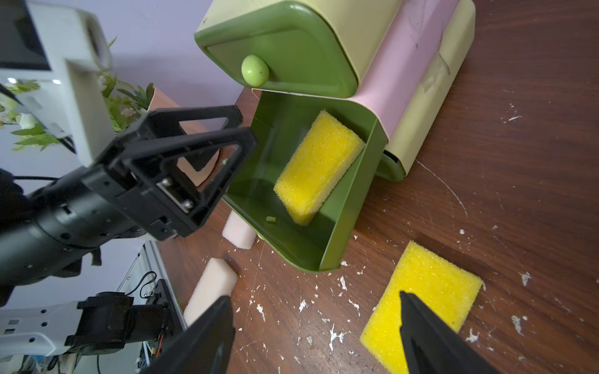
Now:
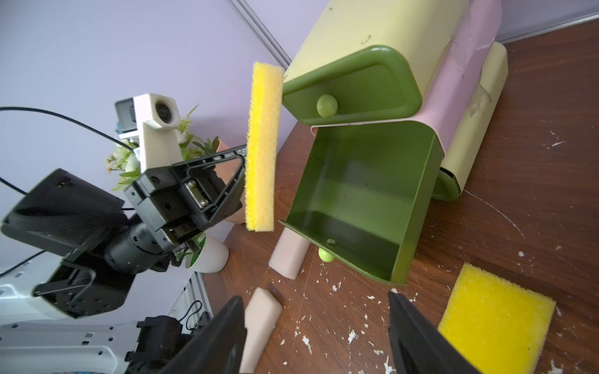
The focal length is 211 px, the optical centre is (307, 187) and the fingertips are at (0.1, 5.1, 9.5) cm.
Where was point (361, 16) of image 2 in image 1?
out of view
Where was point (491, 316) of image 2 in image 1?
[426, 293]
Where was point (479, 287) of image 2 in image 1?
[419, 265]
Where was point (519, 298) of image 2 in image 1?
[453, 276]
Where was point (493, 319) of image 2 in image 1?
[427, 296]
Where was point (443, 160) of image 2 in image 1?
[387, 143]
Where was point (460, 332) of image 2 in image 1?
[398, 307]
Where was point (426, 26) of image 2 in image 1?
out of view
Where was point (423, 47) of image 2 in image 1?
[360, 6]
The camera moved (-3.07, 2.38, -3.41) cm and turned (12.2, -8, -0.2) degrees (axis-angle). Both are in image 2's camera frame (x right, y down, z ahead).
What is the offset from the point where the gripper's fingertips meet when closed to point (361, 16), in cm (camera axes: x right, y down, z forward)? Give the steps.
Match in image 1: out of view, so can't triangulate
Estimated depth: about 21.9 cm
Right of the camera: about 5.5 cm
Down from the camera: about -16.7 cm
From the fingertips = (right, down, depth) - fingertips = (5.5, -16.7, 21.9) - (0.1, 5.1, 9.5) = (5.4, -21.8, 12.4) cm
If I closed now, would that point be between the fingertips? no
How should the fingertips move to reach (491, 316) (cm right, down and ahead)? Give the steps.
Match in image 1: (426, 293)
Lens distortion: small
With the camera's turn undone = (426, 293) rotated by (-12.2, 8, 0.2) degrees = (492, 374)
Shift in y = 374 - 316 = 58 px
Pixels from centre = 374 - 187 = 187 px
Depth = (focal length * move down - pixels from centre * move ahead) / shift = (211 * 2.38 - 187 * (-3.41)) / 58 = (502.18 - (-637.67)) / 58 = 1139.85 / 58 = 19.7 cm
Right of the camera: about 17.3 cm
Down from the camera: about 11.4 cm
From the fingertips = (right, down, depth) - fingertips = (17.3, 11.4, 19.7) - (0.1, 5.1, 9.5) = (17.2, 6.3, 10.2) cm
If I closed now, would that point be between the fingertips? no
